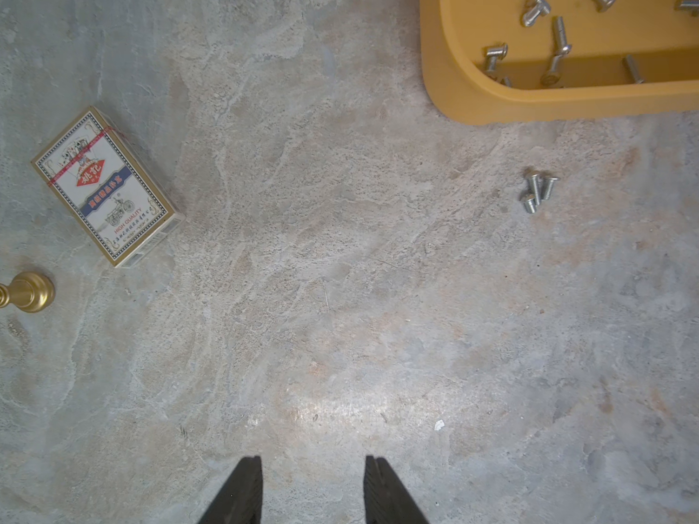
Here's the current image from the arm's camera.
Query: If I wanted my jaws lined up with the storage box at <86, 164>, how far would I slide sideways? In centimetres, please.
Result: Left: 15.7 cm
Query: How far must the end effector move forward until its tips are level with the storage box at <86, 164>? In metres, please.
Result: 0.162 m
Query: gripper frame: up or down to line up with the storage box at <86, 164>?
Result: Up
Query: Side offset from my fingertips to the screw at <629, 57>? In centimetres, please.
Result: Right: 21.7 cm
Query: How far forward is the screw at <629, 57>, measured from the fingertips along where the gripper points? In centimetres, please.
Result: 19.9 cm
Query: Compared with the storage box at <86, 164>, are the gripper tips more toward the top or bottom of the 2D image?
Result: Bottom
